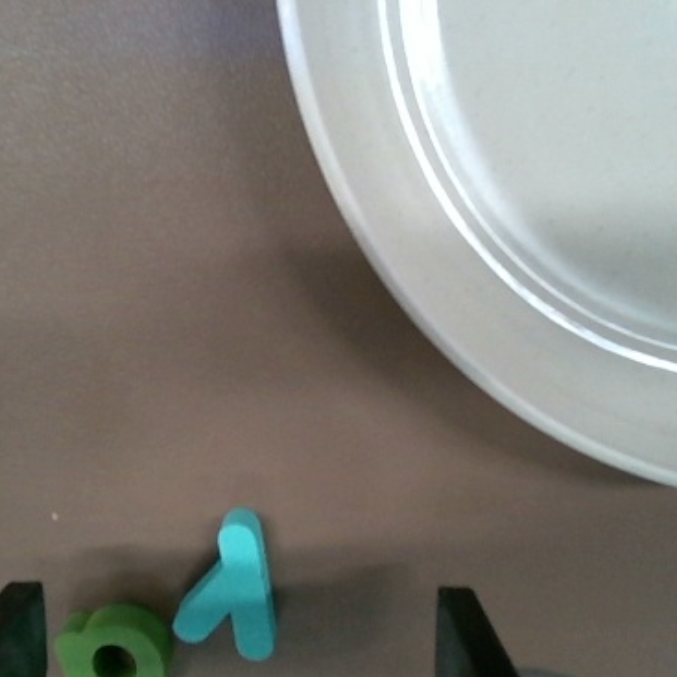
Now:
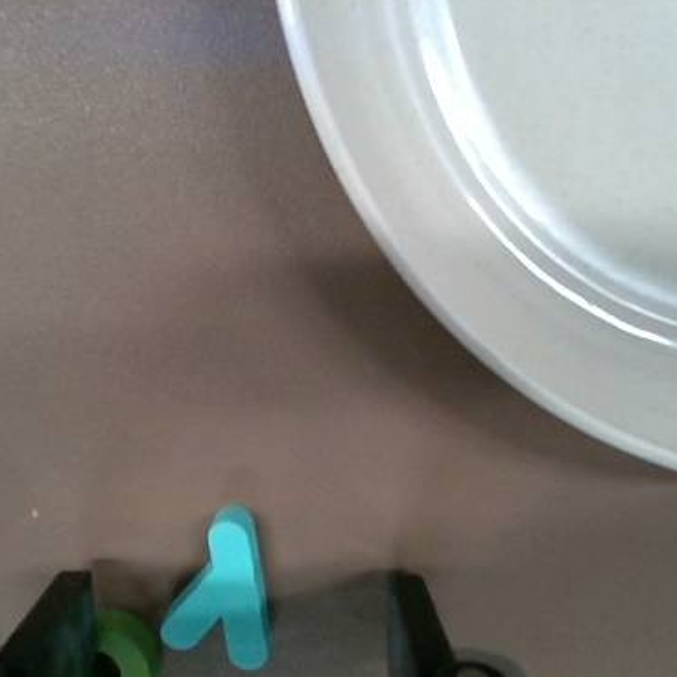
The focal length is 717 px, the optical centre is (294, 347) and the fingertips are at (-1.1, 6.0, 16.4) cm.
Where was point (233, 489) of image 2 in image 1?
[234, 480]
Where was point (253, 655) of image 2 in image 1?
[260, 647]
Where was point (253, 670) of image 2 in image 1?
[260, 661]
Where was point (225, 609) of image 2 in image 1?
[234, 603]
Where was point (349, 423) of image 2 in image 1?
[340, 420]
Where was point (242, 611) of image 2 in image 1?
[249, 605]
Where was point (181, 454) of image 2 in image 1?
[186, 449]
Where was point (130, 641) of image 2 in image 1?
[142, 634]
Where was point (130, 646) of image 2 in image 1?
[142, 639]
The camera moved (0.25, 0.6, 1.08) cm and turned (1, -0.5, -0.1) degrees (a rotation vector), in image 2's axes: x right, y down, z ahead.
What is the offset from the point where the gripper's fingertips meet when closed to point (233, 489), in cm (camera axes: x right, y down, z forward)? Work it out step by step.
Same point in image 1: (234, 480)
Lens distortion: small
Without the rotation = (234, 480) rotated by (-1, 0.5, 0.1) degrees = (240, 493)
Parallax in x = 240 - 233 = 7 px, too small to triangulate
Estimated depth ≈ 15.2 cm
Right of the camera = (x - centre x) * depth / focal length = (233 - 294) * 15.2 / 717 = -1.3 cm
Down from the camera = (y - centre y) * depth / focal length = (489 - 347) * 15.2 / 717 = 3.0 cm
From the fingertips = (right, down, depth) - fingertips = (-1.3, 3.0, 15.2) - (-1.1, 6.0, 16.4) = (-0.2, -3.0, -1.2) cm
Is that point where the fingertips would close? no
